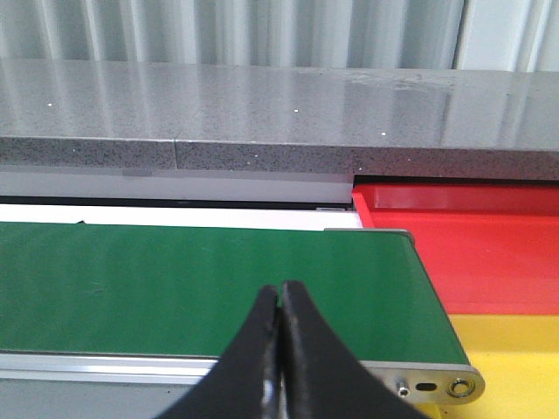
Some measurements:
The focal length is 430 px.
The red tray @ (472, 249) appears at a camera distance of 18.5 inches.
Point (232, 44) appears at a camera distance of 41.2 inches.
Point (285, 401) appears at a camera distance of 3.7 inches.
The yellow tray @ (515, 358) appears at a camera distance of 13.1 inches.
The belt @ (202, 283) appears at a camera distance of 12.1 inches.
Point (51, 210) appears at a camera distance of 21.6 inches.
